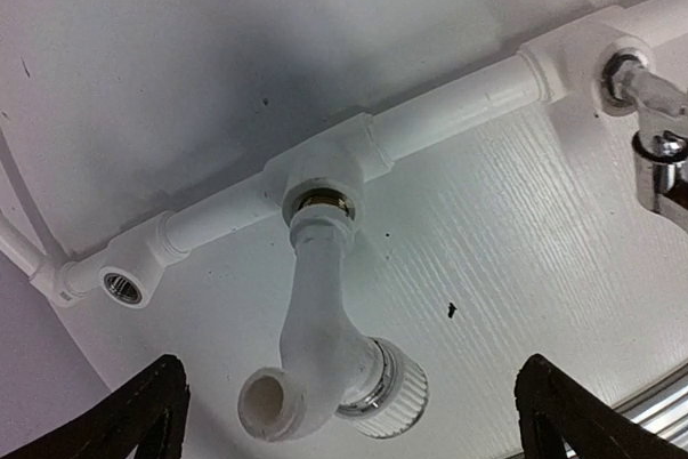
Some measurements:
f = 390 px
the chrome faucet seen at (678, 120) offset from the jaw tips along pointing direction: 4 centimetres
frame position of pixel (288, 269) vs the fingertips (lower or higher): higher
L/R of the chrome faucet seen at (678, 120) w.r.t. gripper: right
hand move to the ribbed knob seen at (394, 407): right by 1 centimetre; down by 4 centimetres; forward by 2 centimetres
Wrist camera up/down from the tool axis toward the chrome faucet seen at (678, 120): up
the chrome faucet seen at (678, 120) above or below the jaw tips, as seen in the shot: above
